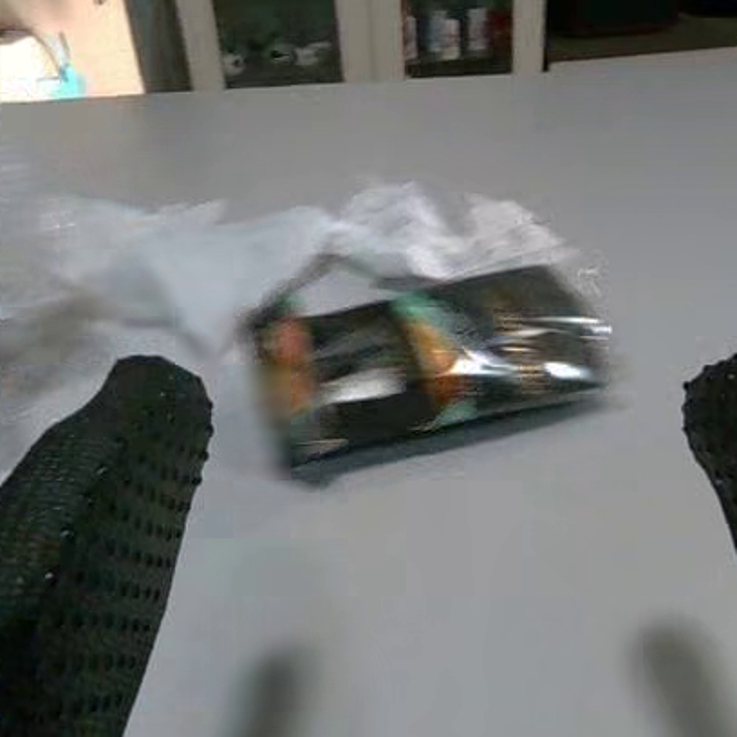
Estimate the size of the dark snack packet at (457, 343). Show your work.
True size: about 10.1 cm
Endpoints: (264, 391), (589, 312)
Size in the image = sqrt((589 - 264)^2 + (391 - 312)^2) = 334 px
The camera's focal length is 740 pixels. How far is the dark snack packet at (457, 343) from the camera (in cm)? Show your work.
Distance = focal length * true size / size in the image = 740 * 10.1 / 334 = 22.4 cm
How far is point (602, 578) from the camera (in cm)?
15.9
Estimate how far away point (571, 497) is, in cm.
18.2
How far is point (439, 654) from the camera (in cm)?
14.6
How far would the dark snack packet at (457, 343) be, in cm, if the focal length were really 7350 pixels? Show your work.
Distance = focal length * true size / size in the image = 7350 * 10.1 / 334 = 222.3 cm
